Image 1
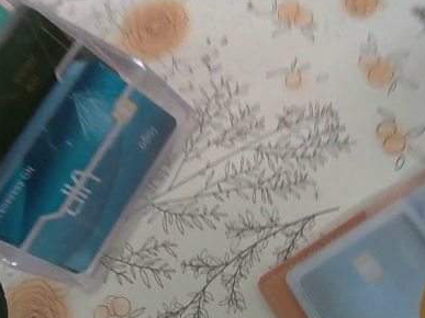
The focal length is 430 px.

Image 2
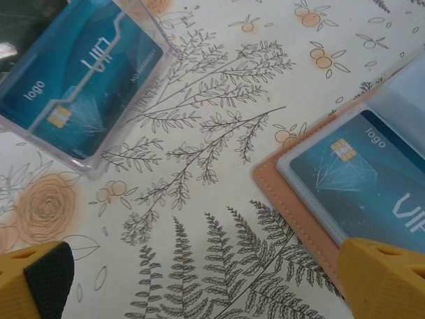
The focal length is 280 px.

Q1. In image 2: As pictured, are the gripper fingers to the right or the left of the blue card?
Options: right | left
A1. left

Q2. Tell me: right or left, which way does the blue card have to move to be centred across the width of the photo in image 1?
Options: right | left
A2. right

